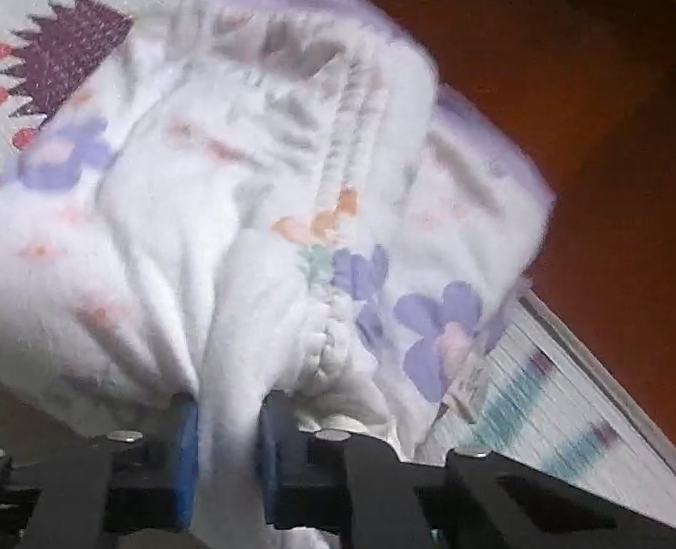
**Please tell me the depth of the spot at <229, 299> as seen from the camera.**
about 14.0 cm

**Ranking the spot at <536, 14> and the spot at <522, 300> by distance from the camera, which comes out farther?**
the spot at <536, 14>

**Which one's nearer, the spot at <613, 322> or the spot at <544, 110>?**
the spot at <613, 322>

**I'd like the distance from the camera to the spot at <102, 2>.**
about 32.7 cm

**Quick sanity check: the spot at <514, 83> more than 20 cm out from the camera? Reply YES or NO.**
YES

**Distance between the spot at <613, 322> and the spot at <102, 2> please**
about 33.0 cm

